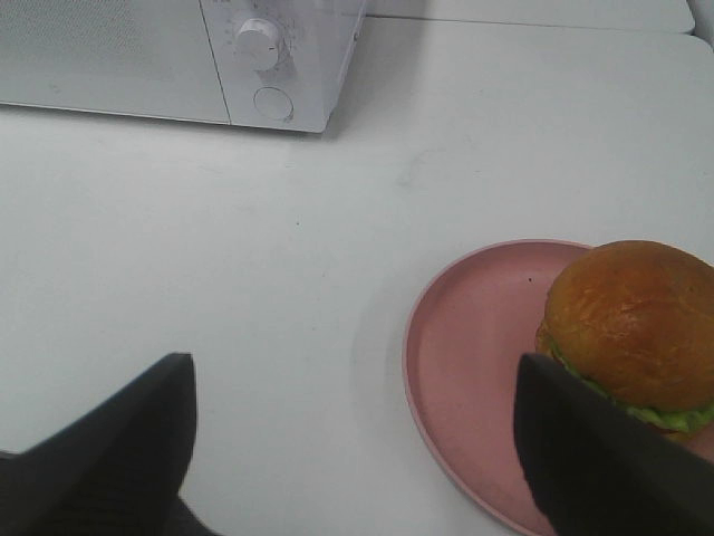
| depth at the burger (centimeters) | 29.2 |
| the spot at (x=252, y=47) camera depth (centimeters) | 44.5 |
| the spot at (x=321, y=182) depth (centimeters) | 50.5 |
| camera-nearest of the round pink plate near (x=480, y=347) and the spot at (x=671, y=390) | spot at (x=671, y=390) |
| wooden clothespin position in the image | Not in view |
